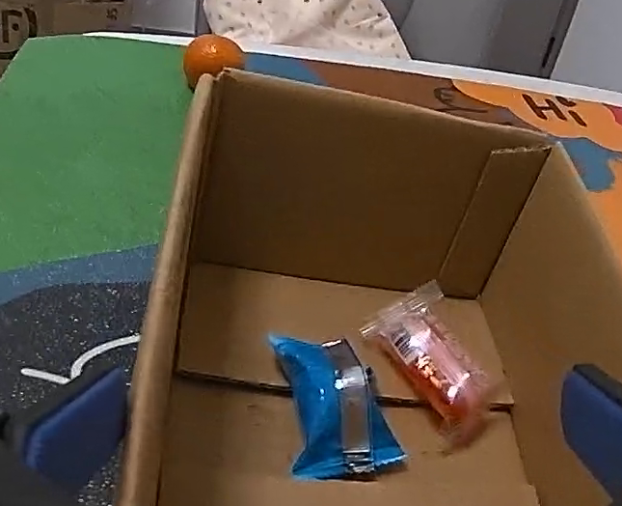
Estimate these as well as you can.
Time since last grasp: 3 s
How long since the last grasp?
3 seconds
I'd like the distance from the camera to the blue pack at column 339, row 407. Answer in meters. Tell me briefly.
Roughly 0.258 m.
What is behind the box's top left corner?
It is a round orange fruit, like a tangerine.
dist the colourful mat at column 45, row 154 to the blue pack at column 339, row 407 (meters)? Tell me briefly.
Best guess: 0.239 m.
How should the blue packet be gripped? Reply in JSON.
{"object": "blue packet", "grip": "across the middle", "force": "gentle", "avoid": "crushing the contents or tearing the wrapper"}
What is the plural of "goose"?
Geese
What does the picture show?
An open cardboard box holding two small wrapped packets sits on a colourful surface, with gripper fingers at the sides.
